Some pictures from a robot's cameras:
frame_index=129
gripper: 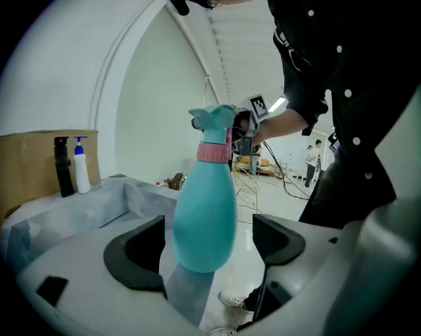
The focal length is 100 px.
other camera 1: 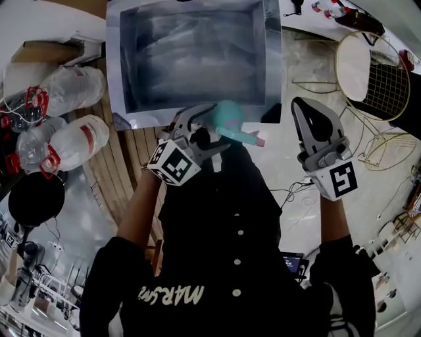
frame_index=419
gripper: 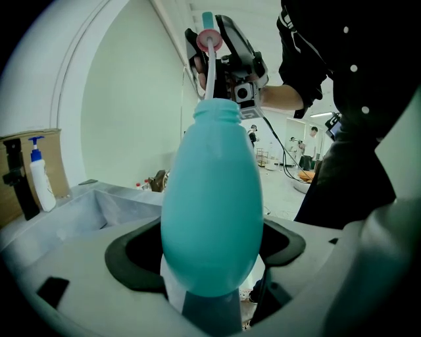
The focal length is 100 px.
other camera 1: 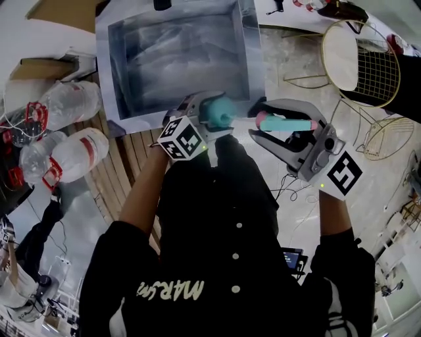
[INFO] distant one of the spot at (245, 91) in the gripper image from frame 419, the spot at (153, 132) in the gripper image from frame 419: The spot at (153, 132) in the gripper image from frame 419.
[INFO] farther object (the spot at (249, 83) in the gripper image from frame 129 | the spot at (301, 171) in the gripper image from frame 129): The spot at (301, 171) in the gripper image from frame 129.
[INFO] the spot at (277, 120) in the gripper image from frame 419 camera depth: 3.39m.
